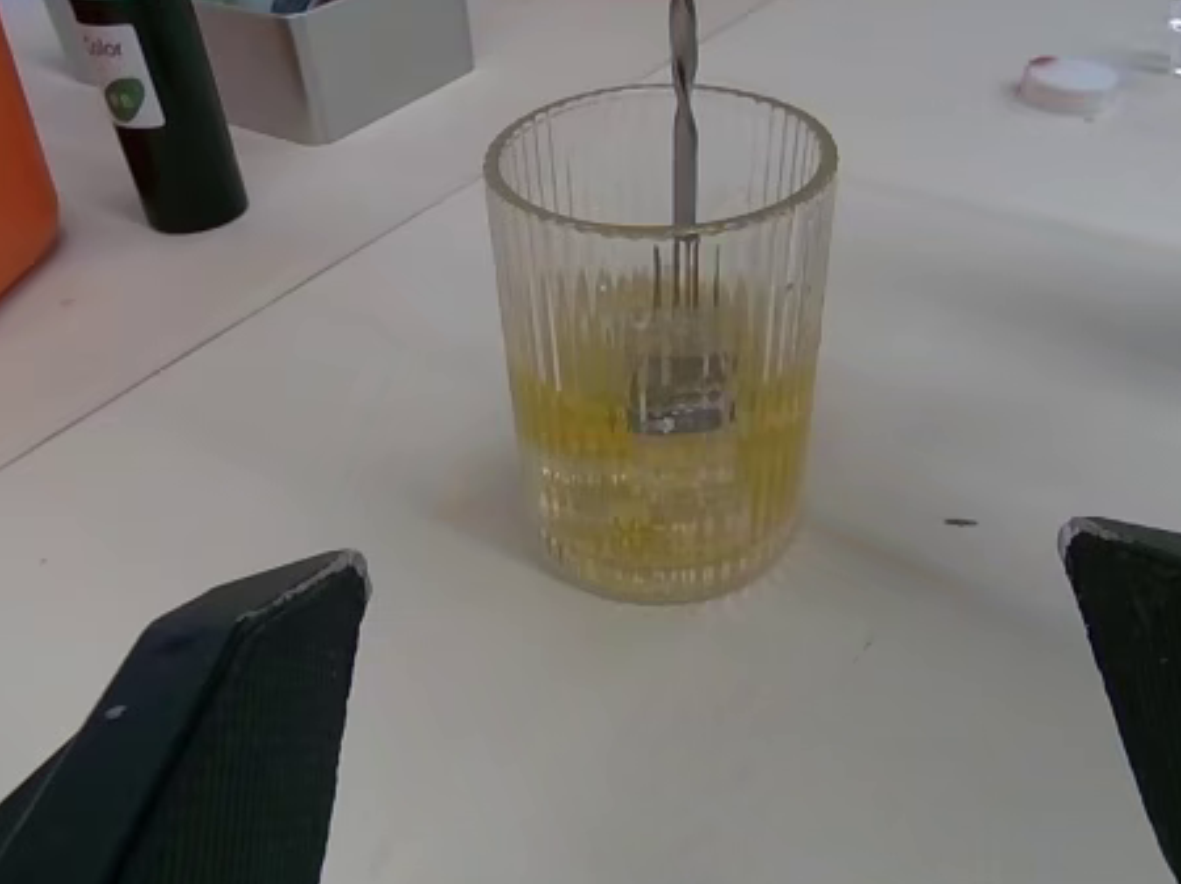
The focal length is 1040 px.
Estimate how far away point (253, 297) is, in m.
0.35
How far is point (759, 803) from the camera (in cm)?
19.7
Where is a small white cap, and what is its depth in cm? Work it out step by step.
Pixel: (1074, 87)
Endpoints: (1025, 79), (1113, 93)
Size in pixels = sqrt((1113 - 1025)**2 + (93 - 79)**2) = 89 px
Physical size ~ 3.5 cm
Depth = focal length * physical size / size in pixels = 1040 * 3.5 / 89 = 40.9 cm
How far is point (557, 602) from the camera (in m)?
0.24
